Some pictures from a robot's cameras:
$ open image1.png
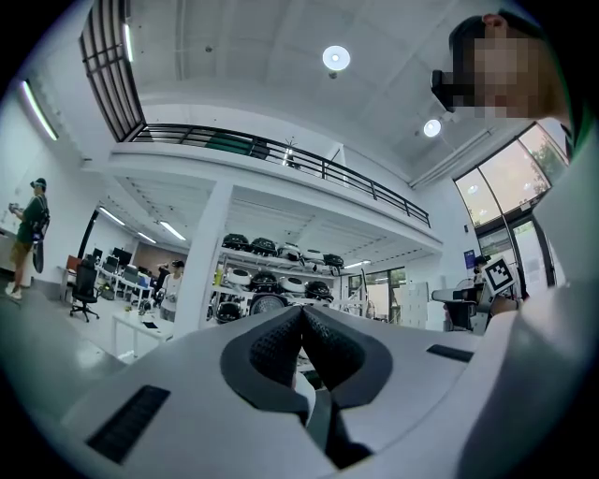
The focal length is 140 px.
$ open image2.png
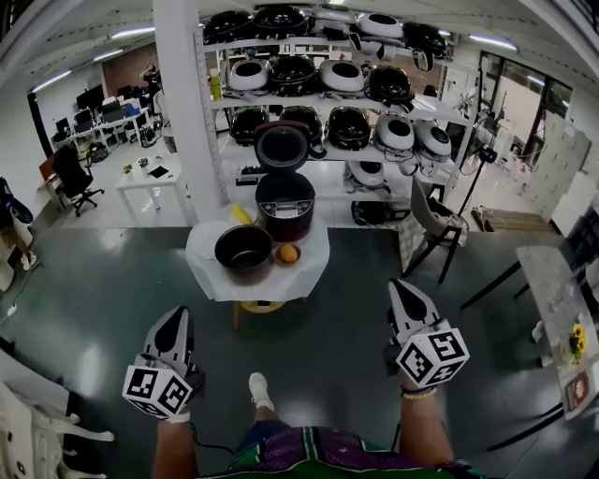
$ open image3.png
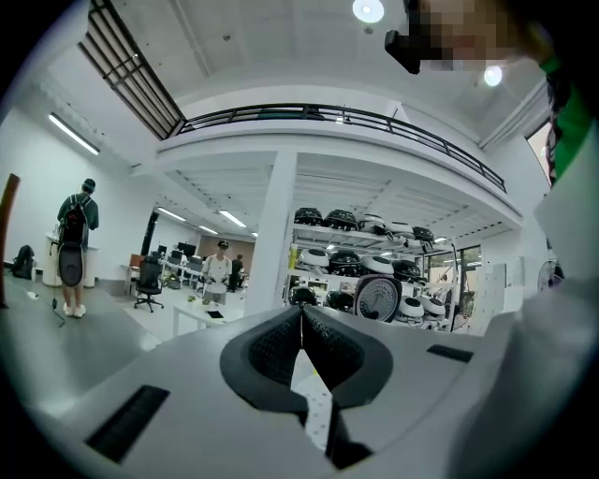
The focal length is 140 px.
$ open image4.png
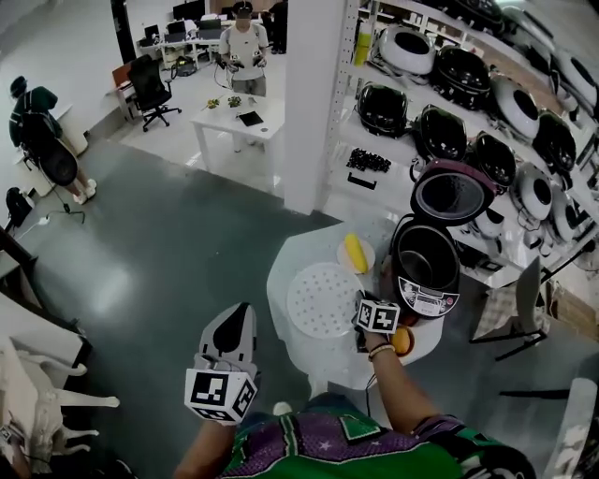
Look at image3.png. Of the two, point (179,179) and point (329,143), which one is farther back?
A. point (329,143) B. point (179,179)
B
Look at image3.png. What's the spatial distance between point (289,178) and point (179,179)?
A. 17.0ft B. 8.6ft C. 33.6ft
B
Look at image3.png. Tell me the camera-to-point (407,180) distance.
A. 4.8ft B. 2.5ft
A
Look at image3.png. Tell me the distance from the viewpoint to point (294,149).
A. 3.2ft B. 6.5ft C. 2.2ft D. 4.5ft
D
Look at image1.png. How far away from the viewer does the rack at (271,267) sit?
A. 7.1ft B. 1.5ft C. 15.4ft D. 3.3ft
A
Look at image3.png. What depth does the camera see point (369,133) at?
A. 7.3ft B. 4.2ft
B
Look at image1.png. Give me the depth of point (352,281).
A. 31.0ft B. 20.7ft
B
